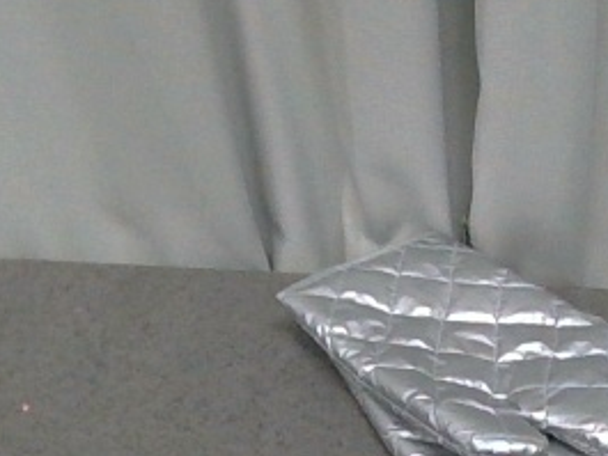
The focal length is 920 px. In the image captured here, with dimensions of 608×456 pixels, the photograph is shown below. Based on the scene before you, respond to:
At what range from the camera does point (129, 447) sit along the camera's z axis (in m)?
0.53

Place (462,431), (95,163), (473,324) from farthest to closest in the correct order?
(95,163), (473,324), (462,431)

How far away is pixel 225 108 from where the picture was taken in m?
0.66

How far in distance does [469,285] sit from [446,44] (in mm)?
161

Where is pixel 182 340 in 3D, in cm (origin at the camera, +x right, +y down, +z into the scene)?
(-8.2, 7.7, 62.8)

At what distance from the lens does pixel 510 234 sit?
2.164 feet

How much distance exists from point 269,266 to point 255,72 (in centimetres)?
15.2

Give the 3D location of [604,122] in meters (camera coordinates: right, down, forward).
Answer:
(0.206, -0.072, 0.623)

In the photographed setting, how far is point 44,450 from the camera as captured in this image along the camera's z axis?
528 mm

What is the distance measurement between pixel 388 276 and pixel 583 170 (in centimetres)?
15.6

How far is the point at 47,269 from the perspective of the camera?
0.72 meters

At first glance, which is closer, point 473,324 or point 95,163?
point 473,324

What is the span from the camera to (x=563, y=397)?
499 millimetres

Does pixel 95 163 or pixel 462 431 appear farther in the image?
pixel 95 163

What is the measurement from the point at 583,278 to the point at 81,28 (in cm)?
40.0

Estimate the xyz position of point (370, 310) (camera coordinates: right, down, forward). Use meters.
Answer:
(0.044, 0.054, 0.594)

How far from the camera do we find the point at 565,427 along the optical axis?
47.9 centimetres

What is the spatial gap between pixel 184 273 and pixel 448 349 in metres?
0.24

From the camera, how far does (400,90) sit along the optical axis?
62.3cm

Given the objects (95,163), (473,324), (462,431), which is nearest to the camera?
(462,431)

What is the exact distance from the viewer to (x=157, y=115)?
26.11 inches

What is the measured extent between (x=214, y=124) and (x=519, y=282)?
23.8cm
